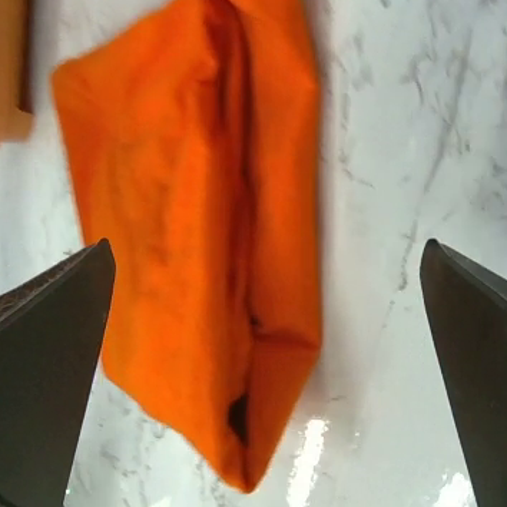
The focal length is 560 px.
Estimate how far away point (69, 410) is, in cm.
11.8
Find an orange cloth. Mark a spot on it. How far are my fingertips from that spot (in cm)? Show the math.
Where the fingertips would meet: at (265, 258), depth ~ 14.9 cm
Orange cloth: at (191, 115), depth ~ 22.3 cm
Forward = object depth - fingertip depth = 22.3 - 14.9 = 7.4 cm
Right of the fingertips ~ -3.0 cm
Down from the fingertips ~ -4.7 cm
Distance = sqrt(forward**2 + right**2 + down**2) = sqrt(7.4**2 + (-3.0)**2 + (-4.7)**2) = 9.3 cm
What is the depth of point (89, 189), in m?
0.332
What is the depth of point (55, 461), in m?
0.110
